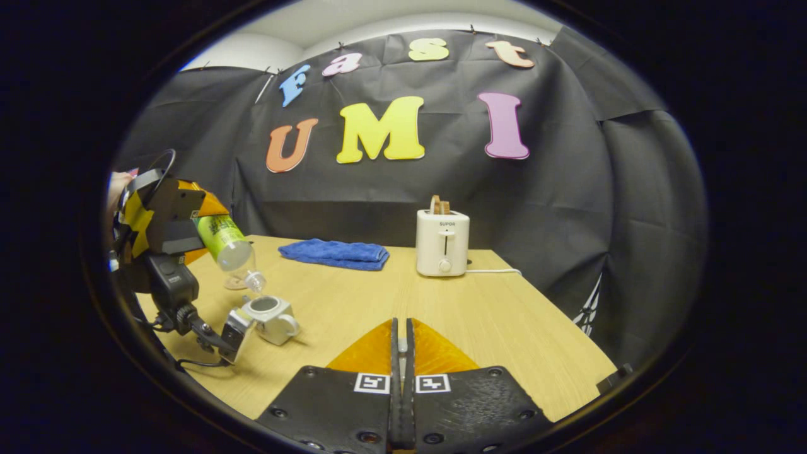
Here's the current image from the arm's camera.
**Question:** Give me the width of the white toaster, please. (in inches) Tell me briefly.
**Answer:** Around 4.9 inches, I'd say.

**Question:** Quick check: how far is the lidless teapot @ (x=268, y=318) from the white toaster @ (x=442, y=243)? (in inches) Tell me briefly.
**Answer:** Around 15.3 inches, point to point.

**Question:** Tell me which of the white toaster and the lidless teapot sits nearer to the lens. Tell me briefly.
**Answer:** The lidless teapot, I think.

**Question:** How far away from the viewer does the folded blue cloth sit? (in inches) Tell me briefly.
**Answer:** 22.5 inches, roughly.

